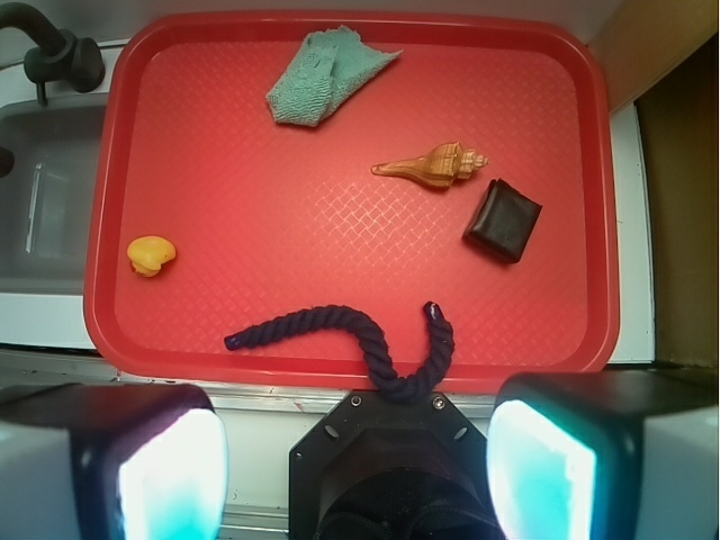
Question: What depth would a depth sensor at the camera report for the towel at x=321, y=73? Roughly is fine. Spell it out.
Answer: Three hundred two millimetres

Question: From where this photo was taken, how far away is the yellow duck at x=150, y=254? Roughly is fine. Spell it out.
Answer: Two hundred eighty-three millimetres

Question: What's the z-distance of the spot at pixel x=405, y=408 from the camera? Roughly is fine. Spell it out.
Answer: Two hundred sixty-four millimetres

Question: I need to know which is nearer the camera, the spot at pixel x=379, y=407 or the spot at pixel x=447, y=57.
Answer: The spot at pixel x=379, y=407

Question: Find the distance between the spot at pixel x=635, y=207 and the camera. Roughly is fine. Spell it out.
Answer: Three hundred one millimetres

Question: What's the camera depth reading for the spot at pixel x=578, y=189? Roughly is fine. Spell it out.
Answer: Two hundred ninety-eight millimetres

